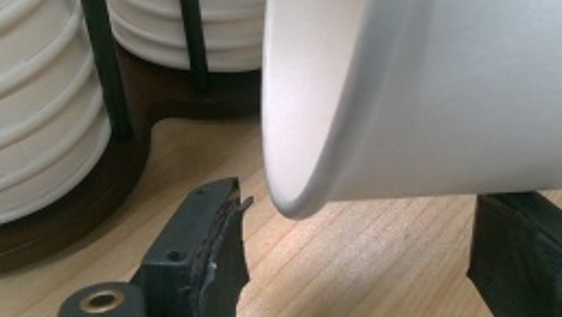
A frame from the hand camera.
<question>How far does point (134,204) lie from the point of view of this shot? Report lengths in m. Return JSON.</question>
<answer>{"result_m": 0.174}</answer>
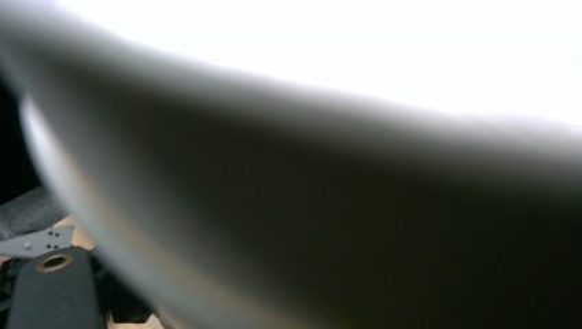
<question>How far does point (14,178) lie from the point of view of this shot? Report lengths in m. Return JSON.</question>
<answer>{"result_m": 1.379}</answer>
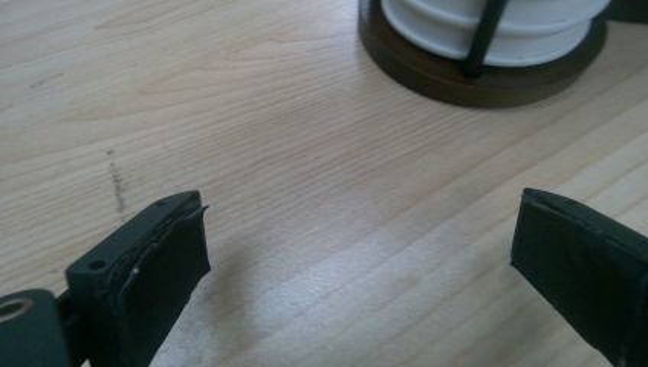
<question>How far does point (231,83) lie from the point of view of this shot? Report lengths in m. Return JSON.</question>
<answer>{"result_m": 0.146}</answer>
